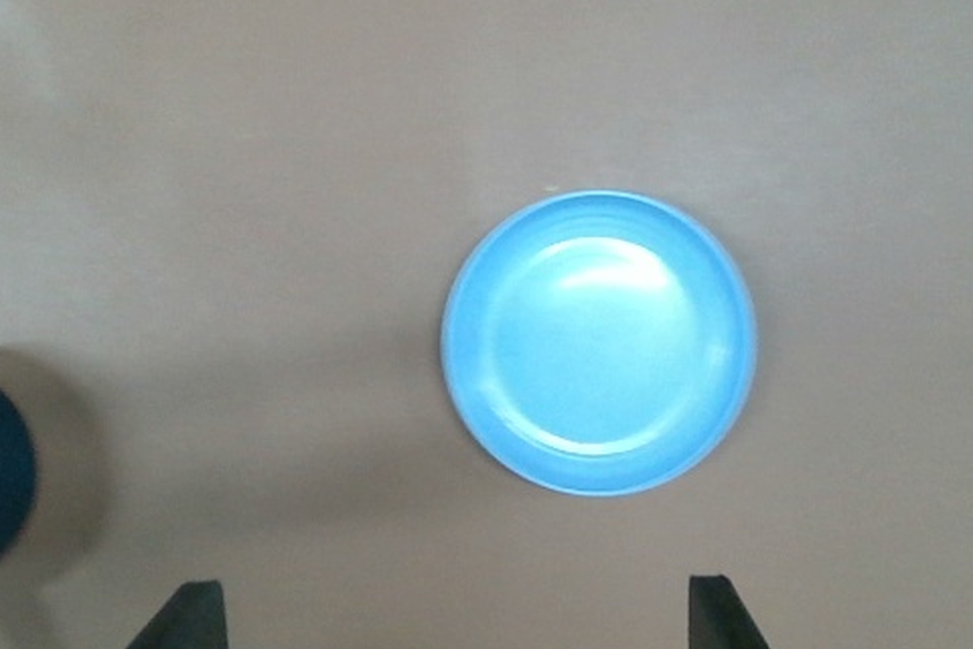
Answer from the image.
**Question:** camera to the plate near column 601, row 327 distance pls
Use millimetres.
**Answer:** 522 millimetres from the camera.

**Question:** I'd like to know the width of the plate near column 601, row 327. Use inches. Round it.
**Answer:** It's about 8 inches across.

